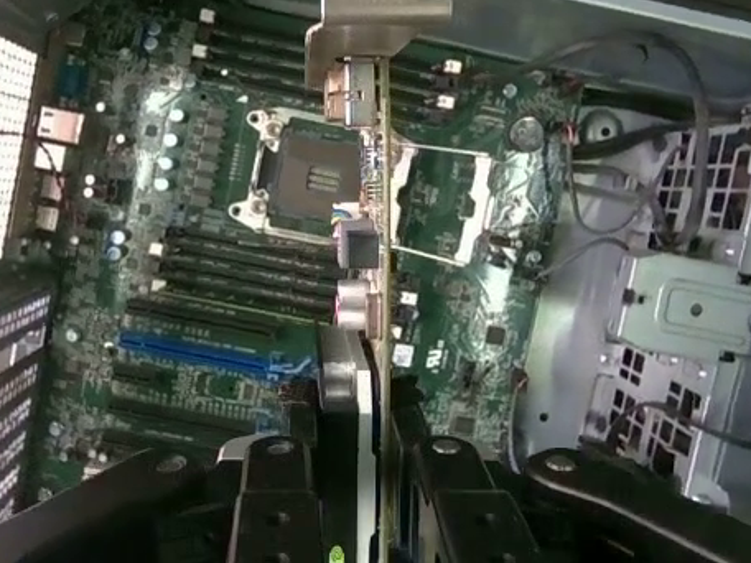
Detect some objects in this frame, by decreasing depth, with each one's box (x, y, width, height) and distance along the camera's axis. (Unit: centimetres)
1. black cable: [571, 122, 122, 39]; 40.4 cm
2. blue PCIe slot: [119, 333, 192, 49]; 38.9 cm
3. black RAM slot: [112, 362, 63, 28]; 38.9 cm
4. black RAM slot: [125, 300, 157, 42]; 38.8 cm
5. black RAM slot: [160, 255, 176, 48]; 38.8 cm
6. black RAM slot: [161, 272, 172, 49]; 38.7 cm

